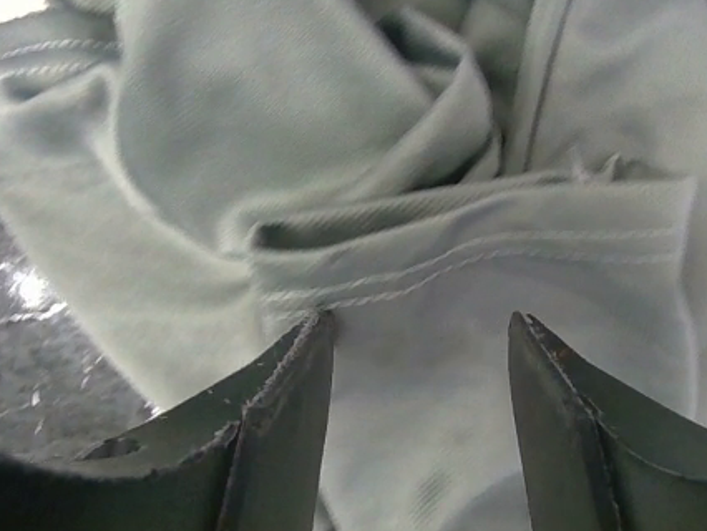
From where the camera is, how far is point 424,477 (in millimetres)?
185

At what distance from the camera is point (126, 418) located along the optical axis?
24.6 centimetres

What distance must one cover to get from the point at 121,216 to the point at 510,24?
142 mm

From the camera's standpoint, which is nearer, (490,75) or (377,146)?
(377,146)

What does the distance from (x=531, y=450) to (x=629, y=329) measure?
0.211 feet

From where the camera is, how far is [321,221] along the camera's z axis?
15.5 cm

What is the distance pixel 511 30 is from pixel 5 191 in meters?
0.169

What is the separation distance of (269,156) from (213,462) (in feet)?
0.349

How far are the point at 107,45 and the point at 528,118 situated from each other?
11.5 centimetres

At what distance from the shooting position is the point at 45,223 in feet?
0.742

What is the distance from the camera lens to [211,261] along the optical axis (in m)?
0.222

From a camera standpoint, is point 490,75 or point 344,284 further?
point 490,75

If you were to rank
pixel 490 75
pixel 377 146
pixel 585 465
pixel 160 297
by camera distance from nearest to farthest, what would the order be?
pixel 585 465 → pixel 377 146 → pixel 490 75 → pixel 160 297

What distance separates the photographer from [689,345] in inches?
6.63

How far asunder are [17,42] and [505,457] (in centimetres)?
17.4

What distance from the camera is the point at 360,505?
0.191 metres

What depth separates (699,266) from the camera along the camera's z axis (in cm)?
20.3

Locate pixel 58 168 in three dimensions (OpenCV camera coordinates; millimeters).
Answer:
(-95, -32, 220)

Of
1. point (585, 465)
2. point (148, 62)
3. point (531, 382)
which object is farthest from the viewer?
point (148, 62)

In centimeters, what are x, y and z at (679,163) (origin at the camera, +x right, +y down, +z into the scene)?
(10.3, -3.2, 19.3)

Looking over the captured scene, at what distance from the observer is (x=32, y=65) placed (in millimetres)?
176

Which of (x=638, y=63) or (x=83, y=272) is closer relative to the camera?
(x=638, y=63)

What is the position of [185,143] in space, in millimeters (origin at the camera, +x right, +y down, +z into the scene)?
(-40, -29, 160)
